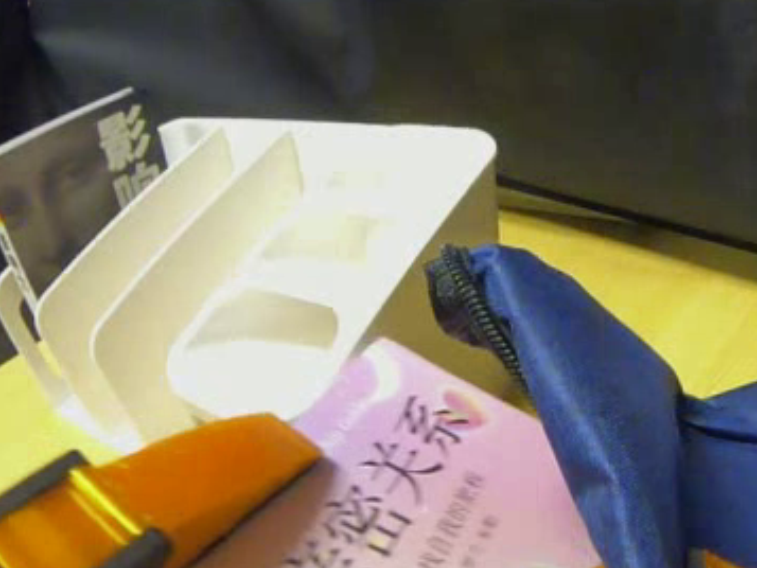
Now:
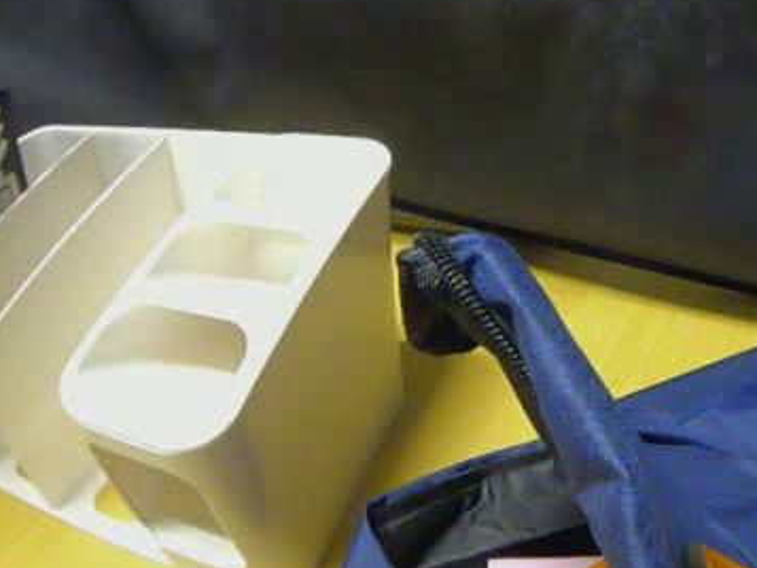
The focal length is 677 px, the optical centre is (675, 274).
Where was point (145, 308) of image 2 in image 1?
[250, 291]
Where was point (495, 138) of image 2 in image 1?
[618, 126]
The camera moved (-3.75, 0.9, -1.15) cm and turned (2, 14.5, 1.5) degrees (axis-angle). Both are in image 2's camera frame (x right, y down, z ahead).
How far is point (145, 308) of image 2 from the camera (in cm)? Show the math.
Match in image 1: (250, 291)
Lens distortion: too large to triangulate
Depth ~ 24.7 cm
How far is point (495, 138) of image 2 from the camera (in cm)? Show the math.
Match in image 1: (618, 126)
Lens distortion: too large to triangulate
Depth ~ 52.7 cm
